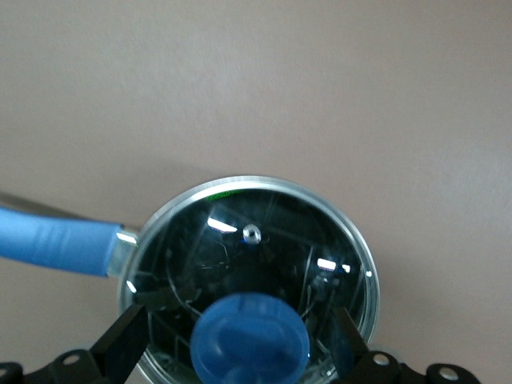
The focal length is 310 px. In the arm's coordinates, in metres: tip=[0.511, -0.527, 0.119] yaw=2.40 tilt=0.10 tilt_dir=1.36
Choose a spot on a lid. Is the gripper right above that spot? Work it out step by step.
Lid: pixel (244, 234)
Where the gripper would land: (239, 312)
Error right in the image ~ 0.003 m
Error up in the image ~ 0.029 m
Image right, in the arm's axes = (cos(yaw), sin(yaw)) = (cos(2.40), sin(2.40)) = (-0.737, 0.675)
Image up, in the arm's axes = (-sin(yaw), cos(yaw)) = (-0.675, -0.737)
Move = error right * image right + error up * image up = 0.003 * (-0.737, 0.675) + 0.029 * (-0.675, -0.737) = (-0.022, -0.019) m
Goal = tip + move = (0.511, -0.527) + (-0.022, -0.019) = (0.489, -0.546) m
Length of the move = sqrt((-0.022)**2 + (-0.019)**2) = 0.029 m
Lined up (within 0.02 m)? 0.029 >= 0.02, so no
